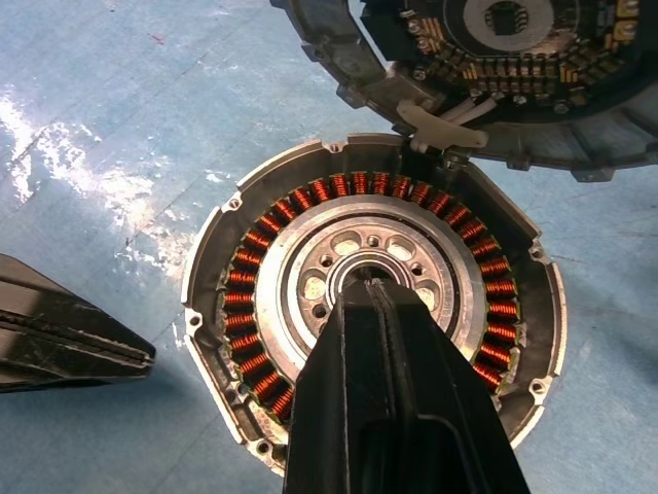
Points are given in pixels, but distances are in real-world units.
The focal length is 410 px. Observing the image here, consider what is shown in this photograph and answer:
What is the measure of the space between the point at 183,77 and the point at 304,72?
0.05m

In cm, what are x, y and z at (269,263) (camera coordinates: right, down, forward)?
(-1.6, 0.4, 11.4)

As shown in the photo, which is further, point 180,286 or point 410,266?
point 180,286

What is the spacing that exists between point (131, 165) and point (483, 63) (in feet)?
0.44

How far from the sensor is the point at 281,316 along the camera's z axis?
0.11 meters

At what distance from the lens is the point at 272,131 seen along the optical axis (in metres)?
0.17

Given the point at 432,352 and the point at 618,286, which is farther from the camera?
the point at 618,286

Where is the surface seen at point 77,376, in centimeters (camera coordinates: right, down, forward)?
(-6.3, 3.2, 10.2)

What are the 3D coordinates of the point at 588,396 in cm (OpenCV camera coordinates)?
(8.1, 4.6, 12.5)

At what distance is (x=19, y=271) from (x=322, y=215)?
0.261 ft

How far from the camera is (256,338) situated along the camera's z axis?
10.7 cm

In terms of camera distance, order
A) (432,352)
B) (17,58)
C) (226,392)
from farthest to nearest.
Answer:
1. (17,58)
2. (226,392)
3. (432,352)

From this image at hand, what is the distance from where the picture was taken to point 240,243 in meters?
0.12

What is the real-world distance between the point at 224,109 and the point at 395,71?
0.318 ft

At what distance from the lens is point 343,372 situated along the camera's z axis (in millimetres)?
65

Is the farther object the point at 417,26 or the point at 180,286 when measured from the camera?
the point at 180,286

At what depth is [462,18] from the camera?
0.260 feet

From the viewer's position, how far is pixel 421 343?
7.0 cm

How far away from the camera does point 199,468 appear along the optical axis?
4.73 inches

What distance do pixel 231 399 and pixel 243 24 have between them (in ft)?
0.56

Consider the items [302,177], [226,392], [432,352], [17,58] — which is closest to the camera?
[432,352]

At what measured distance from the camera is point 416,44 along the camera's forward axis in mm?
90

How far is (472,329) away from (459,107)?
5.6 cm
